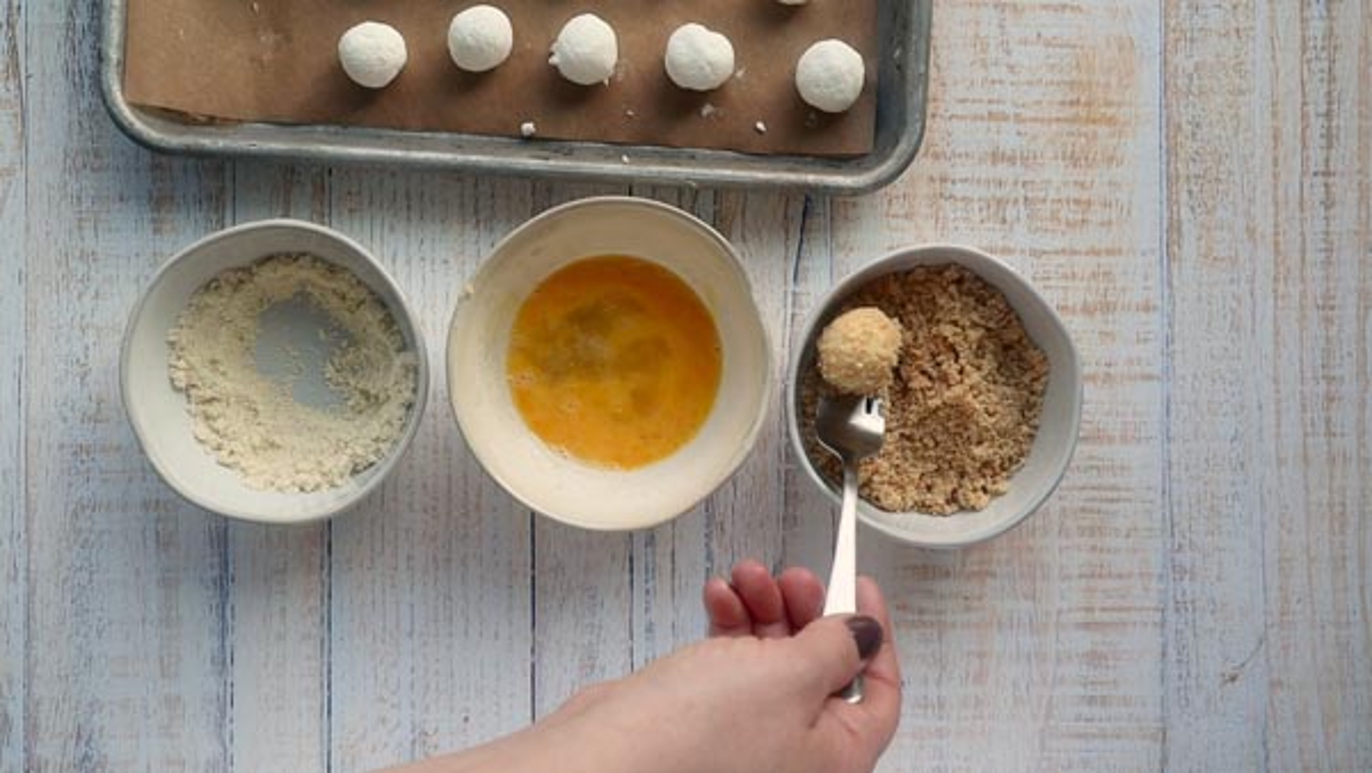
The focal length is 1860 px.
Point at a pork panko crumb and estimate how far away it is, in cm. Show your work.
Position in the image: (945, 394)
Endpoints: (927, 511), (966, 271)
Size in the image = sqrt((966 - 927)^2 + (511 - 271)^2) = 243 px
True size: about 9.8 cm
Depth = focal length * true size / size in the image = 1860 * 9.8 / 243 = 75.0 cm
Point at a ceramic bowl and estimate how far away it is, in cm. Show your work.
Position in the image: (561, 469)
Endpoints: (593, 527), (623, 197)
Size in the image = sqrt((623 - 593)^2 + (527 - 197)^2) = 331 px
True size: about 13.3 cm
Depth = focal length * true size / size in the image = 1860 * 13.3 / 331 = 74.7 cm
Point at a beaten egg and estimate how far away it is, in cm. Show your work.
Position in the image: (613, 362)
Endpoints: (515, 321), (712, 403)
Size in the image = sqrt((712 - 515)^2 + (403 - 321)^2) = 213 px
True size: about 8.7 cm
Depth = focal length * true size / size in the image = 1860 * 8.7 / 213 = 76.0 cm
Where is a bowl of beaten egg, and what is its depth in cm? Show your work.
Position in the image: (609, 362)
Endpoints: (597, 529), (623, 197)
Size in the image = sqrt((623 - 597)^2 + (529 - 197)^2) = 333 px
True size: about 13.5 cm
Depth = focal length * true size / size in the image = 1860 * 13.5 / 333 = 75.4 cm
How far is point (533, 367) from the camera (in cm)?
76.0
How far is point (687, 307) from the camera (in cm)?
76.0
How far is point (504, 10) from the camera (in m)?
0.76
